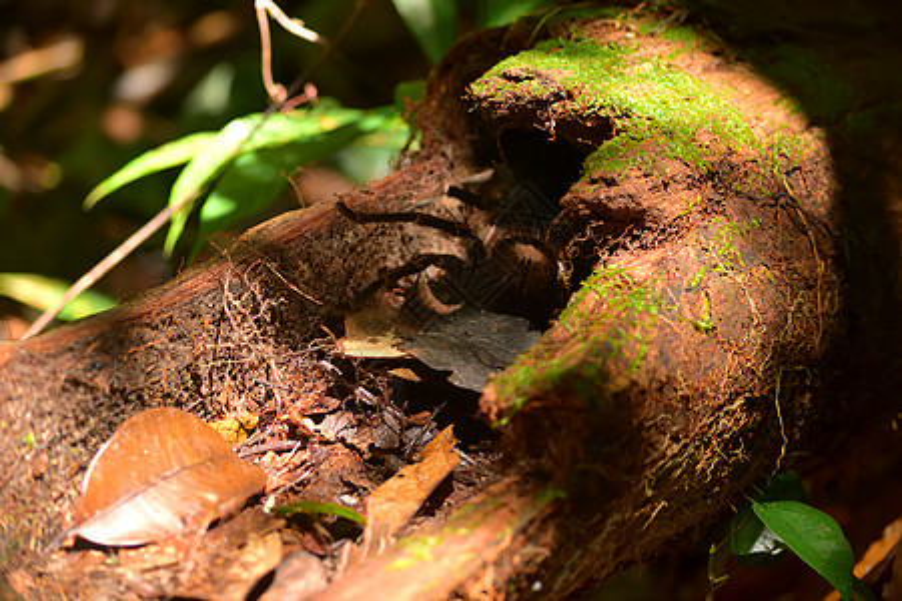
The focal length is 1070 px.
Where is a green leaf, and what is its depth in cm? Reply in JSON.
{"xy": [263, 169], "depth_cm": 55.5}
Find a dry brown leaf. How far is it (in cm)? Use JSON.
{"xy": [161, 479], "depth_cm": 38.3}
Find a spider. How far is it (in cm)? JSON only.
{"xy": [490, 253], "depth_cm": 47.9}
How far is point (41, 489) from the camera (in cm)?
39.2
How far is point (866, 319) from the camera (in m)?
0.44
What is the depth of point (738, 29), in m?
0.49
